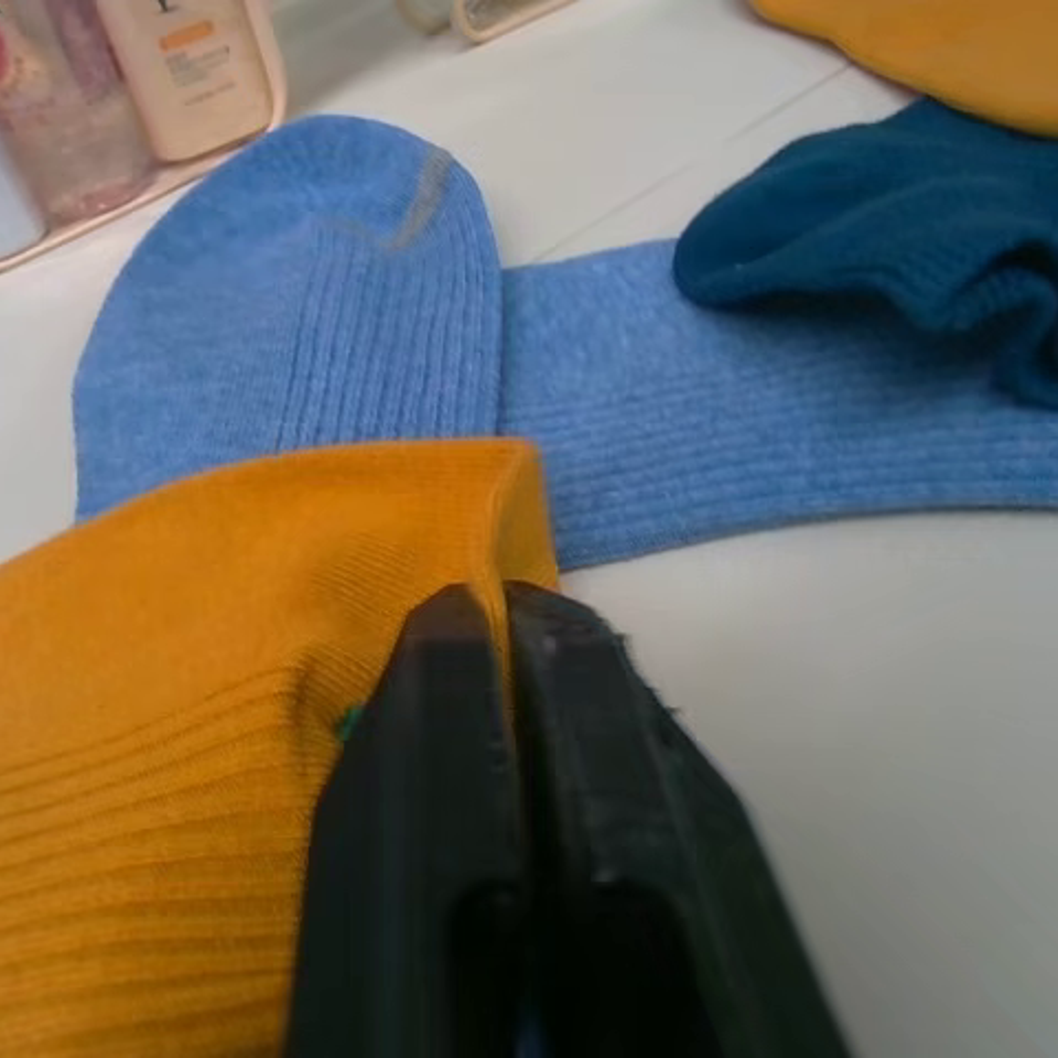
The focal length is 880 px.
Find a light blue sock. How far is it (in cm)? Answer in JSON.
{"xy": [309, 303], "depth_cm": 16.3}
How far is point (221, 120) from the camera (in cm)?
26.4
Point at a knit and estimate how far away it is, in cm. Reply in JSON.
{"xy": [9, 803], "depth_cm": 9.8}
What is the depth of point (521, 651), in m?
0.079
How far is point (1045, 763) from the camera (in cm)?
8.9
